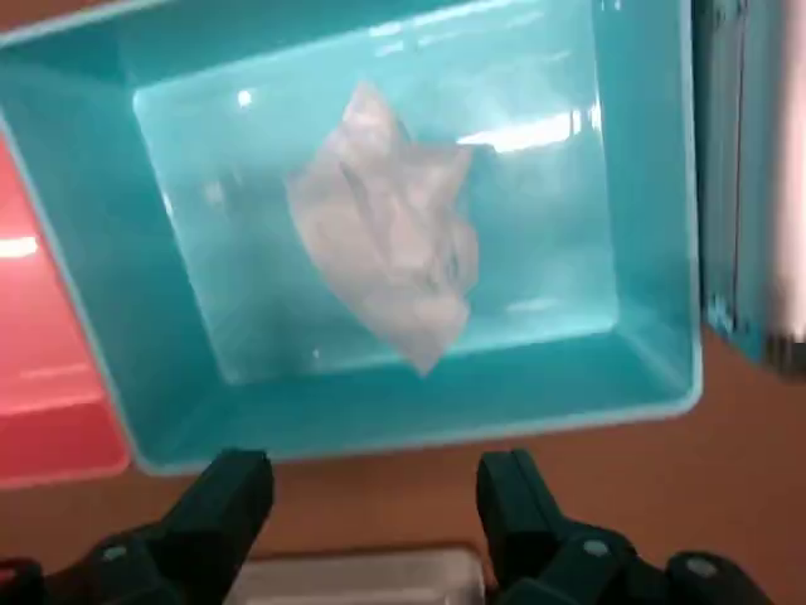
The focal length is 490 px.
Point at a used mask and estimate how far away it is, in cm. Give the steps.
Position in the image: (385, 246)
Edges: (311, 162), (475, 282)
Size in the image = sqrt((475 - 311)**2 + (282 - 162)**2) = 203 px
Real size ~ 13.3 cm
Depth = focal length * real size / size in the image = 490 * 13.3 / 203 = 32.1 cm
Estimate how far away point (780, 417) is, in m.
0.338
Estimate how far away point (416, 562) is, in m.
0.403
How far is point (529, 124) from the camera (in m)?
0.302
